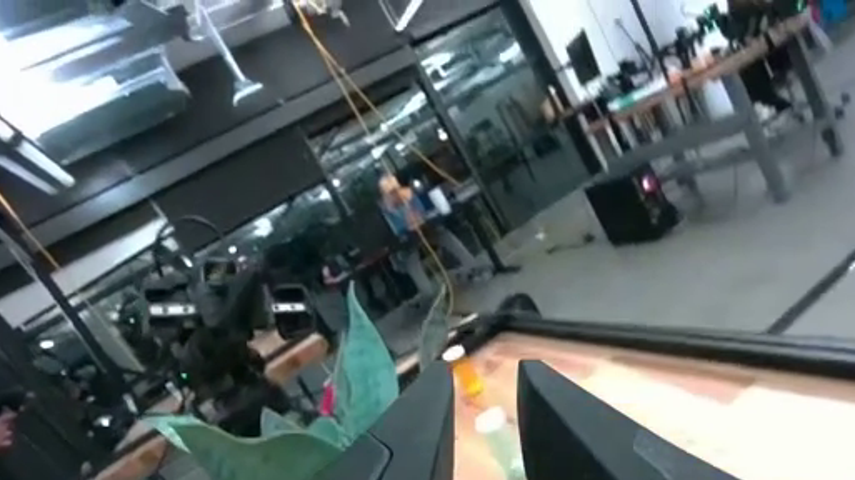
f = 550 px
Q1. Which direction along the image's vertical axis must the gripper shift to point at the plant near (259, 467)?
A1. down

Q2. Teleop check — nudging the hand 0.04 m forward, would it still be short of the plant near (259, 467)? Reply YES or NO.
A2. YES

Q3. The plant near (259, 467) left of the gripper? Reply YES or NO.
A3. YES

